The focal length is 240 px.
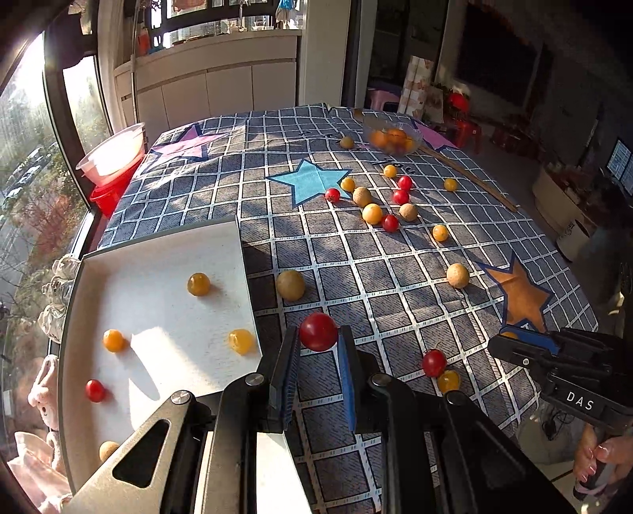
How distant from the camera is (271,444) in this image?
0.141 meters

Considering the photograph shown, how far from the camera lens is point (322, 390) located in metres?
0.173

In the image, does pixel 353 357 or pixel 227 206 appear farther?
pixel 227 206

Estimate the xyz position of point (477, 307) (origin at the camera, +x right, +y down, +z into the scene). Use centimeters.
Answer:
(17.5, 4.1, 22.7)

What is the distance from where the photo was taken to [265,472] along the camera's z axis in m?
0.126

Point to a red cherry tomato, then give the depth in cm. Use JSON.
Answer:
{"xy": [318, 331], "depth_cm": 11.6}

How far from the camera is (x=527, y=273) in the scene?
0.262m

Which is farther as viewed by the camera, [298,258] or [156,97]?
[156,97]

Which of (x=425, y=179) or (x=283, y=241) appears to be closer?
(x=283, y=241)

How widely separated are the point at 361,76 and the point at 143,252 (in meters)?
1.658

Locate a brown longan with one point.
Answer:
(107,450)

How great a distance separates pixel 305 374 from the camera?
180 millimetres

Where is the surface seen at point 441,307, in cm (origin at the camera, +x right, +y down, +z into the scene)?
(12.3, 3.8, 22.3)

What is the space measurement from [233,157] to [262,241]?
20.4 cm

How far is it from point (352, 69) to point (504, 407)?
174.7cm

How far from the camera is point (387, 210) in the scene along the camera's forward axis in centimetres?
31.2

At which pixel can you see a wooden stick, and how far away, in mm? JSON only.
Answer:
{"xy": [471, 176], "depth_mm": 406}

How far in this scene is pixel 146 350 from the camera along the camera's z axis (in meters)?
0.170

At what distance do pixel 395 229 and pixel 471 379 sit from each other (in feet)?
0.614

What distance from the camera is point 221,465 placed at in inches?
1.48

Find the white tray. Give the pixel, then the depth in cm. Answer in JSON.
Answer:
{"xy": [158, 245], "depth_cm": 22.3}
